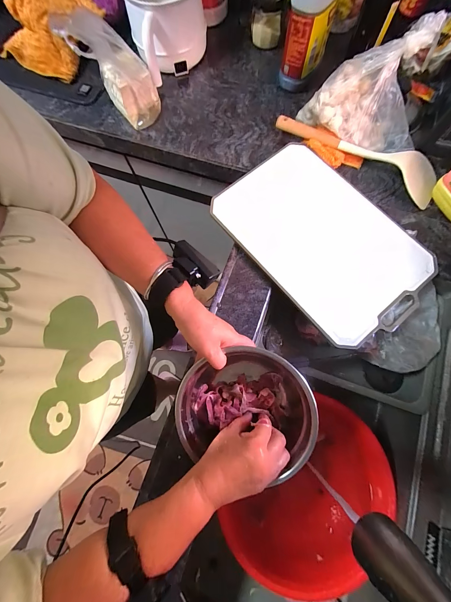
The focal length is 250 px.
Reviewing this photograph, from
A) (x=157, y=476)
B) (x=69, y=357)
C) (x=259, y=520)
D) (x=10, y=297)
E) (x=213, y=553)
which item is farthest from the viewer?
(x=213, y=553)

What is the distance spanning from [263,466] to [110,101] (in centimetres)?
79.5

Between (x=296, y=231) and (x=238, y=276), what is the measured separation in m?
0.23

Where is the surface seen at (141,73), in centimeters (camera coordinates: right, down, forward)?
(-17.7, -47.8, 52.7)

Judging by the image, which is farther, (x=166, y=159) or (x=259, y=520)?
(x=166, y=159)

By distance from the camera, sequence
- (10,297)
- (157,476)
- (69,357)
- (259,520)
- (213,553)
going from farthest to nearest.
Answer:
(213,553) > (259,520) > (157,476) > (69,357) > (10,297)

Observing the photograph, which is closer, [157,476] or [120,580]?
[120,580]

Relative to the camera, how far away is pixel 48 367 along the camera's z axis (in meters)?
0.22

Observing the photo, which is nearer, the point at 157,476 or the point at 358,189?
the point at 157,476

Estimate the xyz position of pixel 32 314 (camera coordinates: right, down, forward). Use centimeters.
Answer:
(-14.1, 1.0, 18.2)

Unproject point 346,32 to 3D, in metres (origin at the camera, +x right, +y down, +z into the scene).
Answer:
(0.323, -0.712, 0.659)

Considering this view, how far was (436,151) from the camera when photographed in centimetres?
49.2

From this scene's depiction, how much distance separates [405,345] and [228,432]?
0.36 meters

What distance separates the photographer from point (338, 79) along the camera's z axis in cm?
47.8

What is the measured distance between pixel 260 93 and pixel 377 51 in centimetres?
26.5

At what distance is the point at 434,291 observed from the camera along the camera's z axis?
19.37 inches

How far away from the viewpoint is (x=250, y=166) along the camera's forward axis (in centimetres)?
54.1

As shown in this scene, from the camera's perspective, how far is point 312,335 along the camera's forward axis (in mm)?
551

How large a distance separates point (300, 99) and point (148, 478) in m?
0.83

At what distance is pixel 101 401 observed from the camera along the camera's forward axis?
0.975 feet

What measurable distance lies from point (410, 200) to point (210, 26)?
73.6 cm

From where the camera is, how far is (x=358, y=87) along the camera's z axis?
0.47 m

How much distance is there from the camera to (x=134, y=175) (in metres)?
0.73
